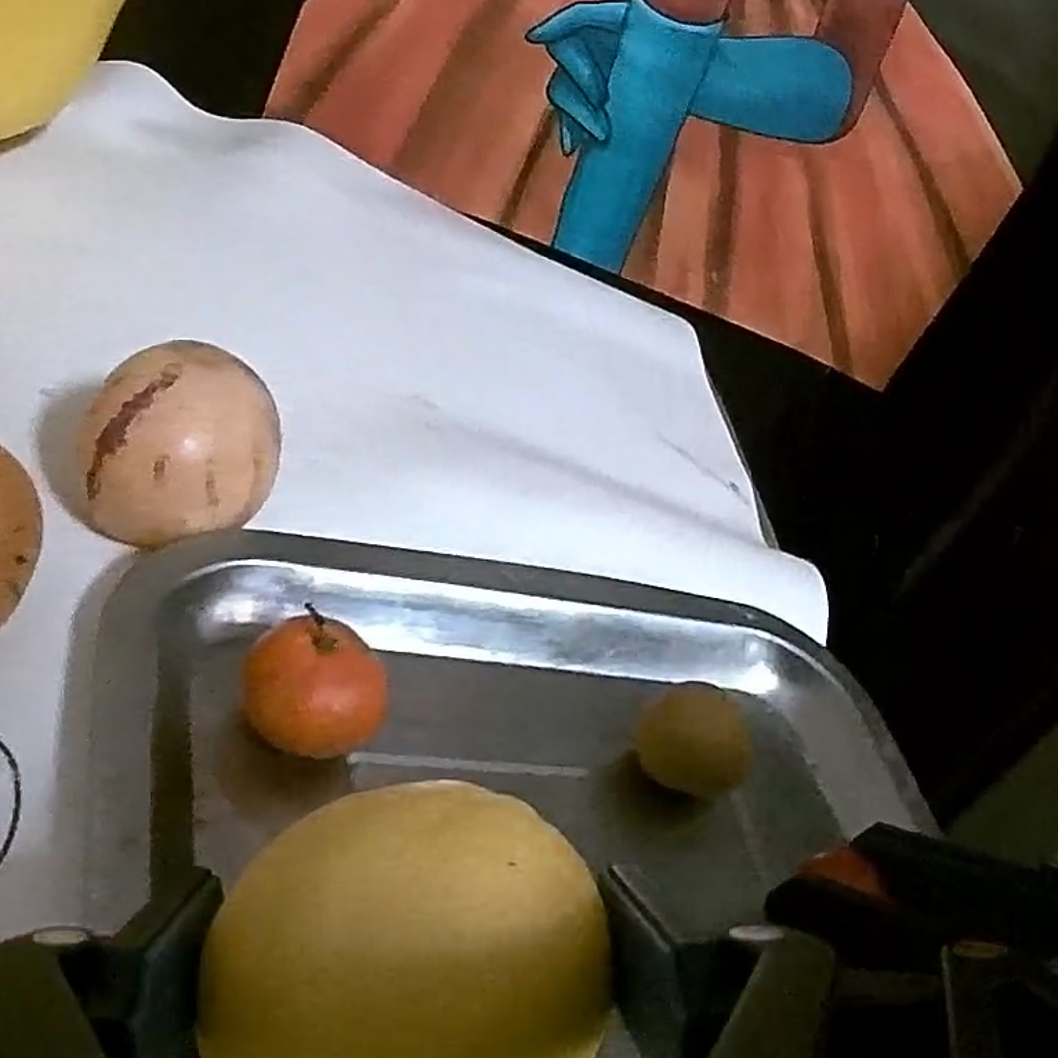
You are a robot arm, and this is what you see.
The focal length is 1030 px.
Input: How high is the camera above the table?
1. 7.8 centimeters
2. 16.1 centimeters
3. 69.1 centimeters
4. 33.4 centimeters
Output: 2.
